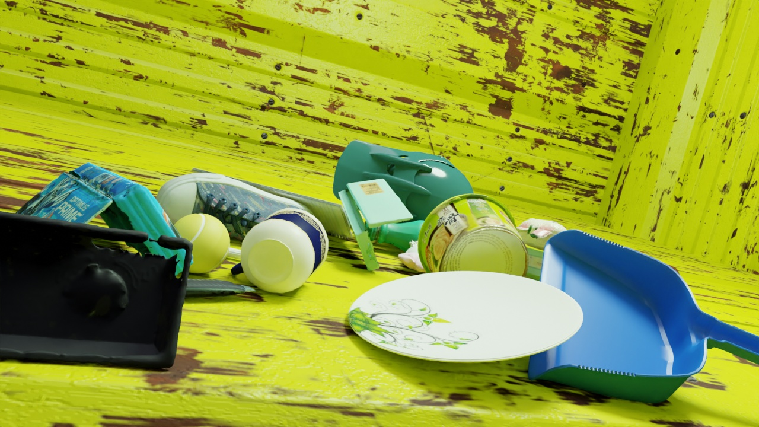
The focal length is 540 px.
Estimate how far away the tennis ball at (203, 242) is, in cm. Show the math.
Edges: (192, 213), (210, 271)
Actual size: about 6.6 cm
Size in pixels = sqrt((210 - 192)^2 + (271 - 213)^2) = 61 px
Depth = focal length * actual size / size in pixels = 540 * 6.6 / 61 = 58.4 cm
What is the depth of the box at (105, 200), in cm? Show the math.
Edges: (24, 203), (183, 266)
Actual size: about 17.4 cm
Size in pixels = sqrt((183 - 24)^2 + (266 - 203)^2) = 171 px
Depth = focal length * actual size / size in pixels = 540 * 17.4 / 171 = 54.9 cm
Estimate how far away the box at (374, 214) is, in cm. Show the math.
Edges: (345, 189), (377, 268)
Actual size: about 13.4 cm
Size in pixels = sqrt((377 - 345)^2 + (268 - 189)^2) = 85 px
Depth = focal length * actual size / size in pixels = 540 * 13.4 / 85 = 85.1 cm
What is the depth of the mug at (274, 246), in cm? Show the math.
Edges: (304, 210), (262, 290)
Actual size: about 10.0 cm
Size in pixels = sqrt((304 - 262)^2 + (290 - 210)^2) = 90 px
Depth = focal length * actual size / size in pixels = 540 * 10.0 / 90 = 60.0 cm
